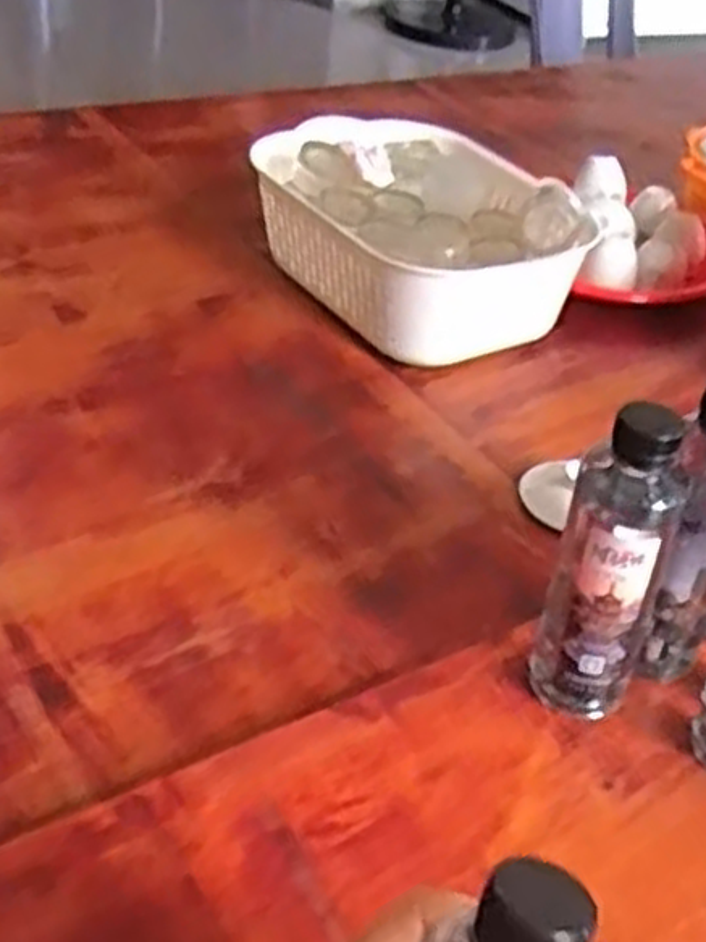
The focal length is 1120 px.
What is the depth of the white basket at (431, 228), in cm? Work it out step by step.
Edges: (248, 149), (565, 304)
True size ≈ 30.3 cm
Apparent size = √((565 − 248)² + (304 − 149)²) = 353 px
Distance = focal length × true size / apparent size = 1120 × 30.3 / 353 = 96.1 cm
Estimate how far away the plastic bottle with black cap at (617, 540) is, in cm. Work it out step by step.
Edges: (655, 402), (568, 714)
True size ≈ 16.3 cm
Apparent size = √((655 − 568)² + (714 − 402)²) = 324 px
Distance = focal length × true size / apparent size = 1120 × 16.3 / 324 = 56.3 cm
